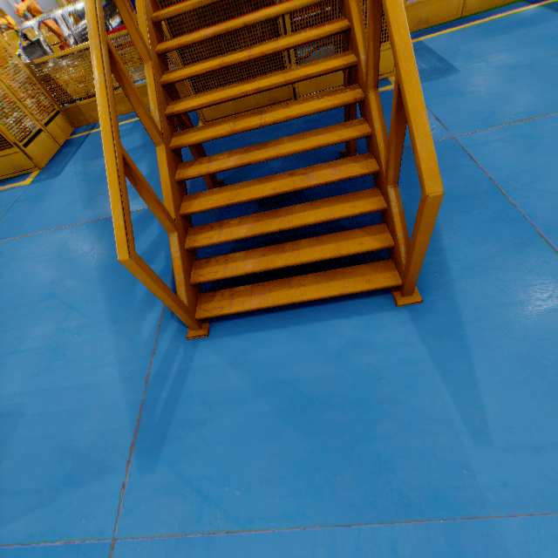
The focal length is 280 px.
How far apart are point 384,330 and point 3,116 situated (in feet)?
27.6

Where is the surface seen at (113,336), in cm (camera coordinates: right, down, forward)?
(-185, 65, 313)

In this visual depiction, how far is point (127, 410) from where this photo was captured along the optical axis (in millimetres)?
2590

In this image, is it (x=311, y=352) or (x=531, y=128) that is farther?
(x=531, y=128)

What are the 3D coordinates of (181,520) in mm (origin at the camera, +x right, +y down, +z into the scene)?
(-701, 1745, 2012)

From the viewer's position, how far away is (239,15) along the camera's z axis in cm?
462

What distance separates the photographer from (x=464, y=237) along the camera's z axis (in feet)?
9.52

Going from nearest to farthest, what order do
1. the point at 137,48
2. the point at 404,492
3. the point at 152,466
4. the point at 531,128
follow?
the point at 404,492, the point at 152,466, the point at 137,48, the point at 531,128

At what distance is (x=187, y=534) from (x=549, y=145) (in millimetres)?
5442

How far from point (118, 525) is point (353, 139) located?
376 cm

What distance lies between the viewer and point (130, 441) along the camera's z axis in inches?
95.2

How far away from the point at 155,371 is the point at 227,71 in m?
5.40

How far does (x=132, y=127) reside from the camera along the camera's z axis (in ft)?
22.3

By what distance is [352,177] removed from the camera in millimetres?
2656

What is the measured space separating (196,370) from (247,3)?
5782mm

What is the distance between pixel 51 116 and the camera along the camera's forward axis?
702 centimetres

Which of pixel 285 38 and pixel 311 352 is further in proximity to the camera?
pixel 285 38

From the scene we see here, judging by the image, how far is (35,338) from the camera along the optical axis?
3.38m

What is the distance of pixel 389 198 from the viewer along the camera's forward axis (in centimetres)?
247

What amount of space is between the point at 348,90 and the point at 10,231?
609 centimetres

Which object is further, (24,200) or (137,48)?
(24,200)

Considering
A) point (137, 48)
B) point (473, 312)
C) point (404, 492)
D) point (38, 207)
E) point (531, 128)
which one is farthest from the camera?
point (38, 207)

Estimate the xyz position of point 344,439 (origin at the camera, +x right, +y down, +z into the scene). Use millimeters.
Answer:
(493, 1204, 2088)
